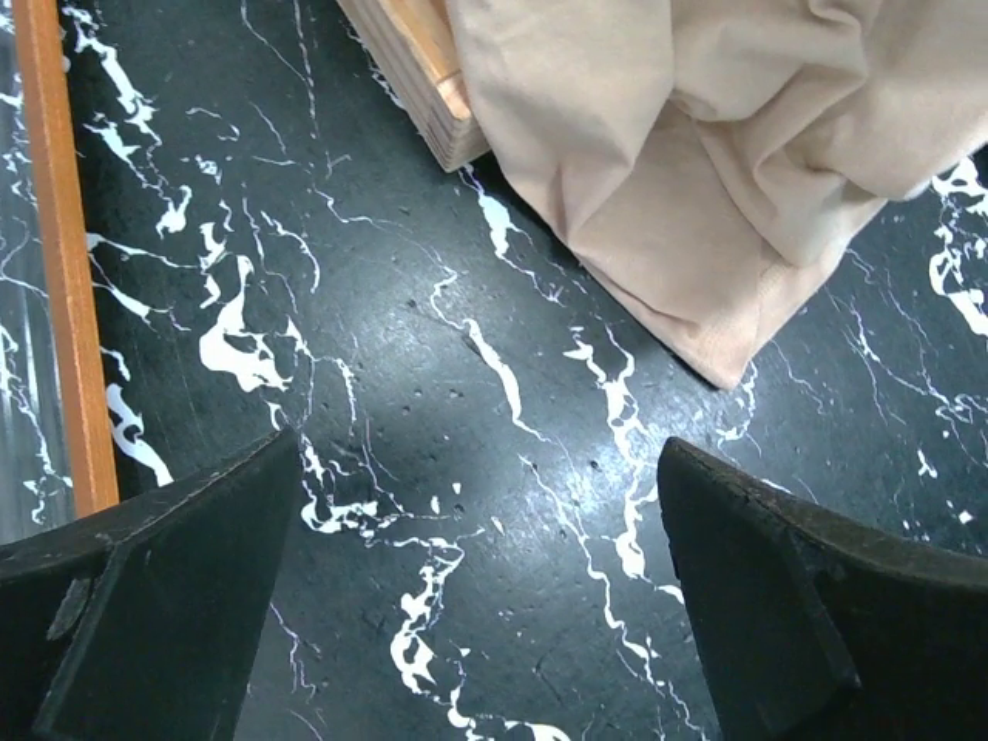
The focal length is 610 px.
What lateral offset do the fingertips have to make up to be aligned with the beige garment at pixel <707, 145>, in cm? right: 10.3 centimetres
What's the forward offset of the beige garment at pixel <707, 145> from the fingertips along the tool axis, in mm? approximately 176 millimetres
